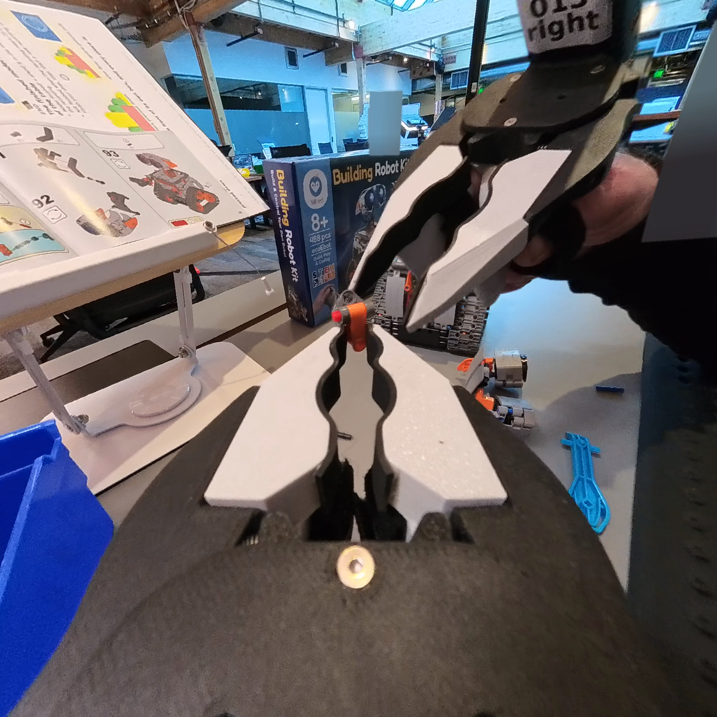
From this vantage point, how far off is the spot at pixel (627, 161)? Reply in plain English.

Its depth is about 0.168 metres.

Which of the spot at pixel (657, 108) and the spot at pixel (686, 328) is the camera farther from? Reply in plain English.

The spot at pixel (657, 108) is further.

Which is farther from the spot the photo was taken from, the spot at pixel (166, 191) or the spot at pixel (1, 602)? Reply in plain English.

The spot at pixel (166, 191) lies farther out.

How far off is the spot at pixel (462, 11) from the spot at pixel (166, 191)? Reply in plain English.

~7.371 metres

Can you tell me which is farther away, the spot at pixel (462, 11) or the spot at pixel (177, 267)? Reply in plain English.

The spot at pixel (462, 11).

Please compute the straight-line distance between the spot at pixel (657, 108) and the spot at pixel (1, 602). Reply in plain English.

Around 6.554 metres, point to point.

I'd like to know the distance between the spot at pixel (177, 267) and the spot at pixel (627, 161). Reply in plain English.

Around 0.353 metres.

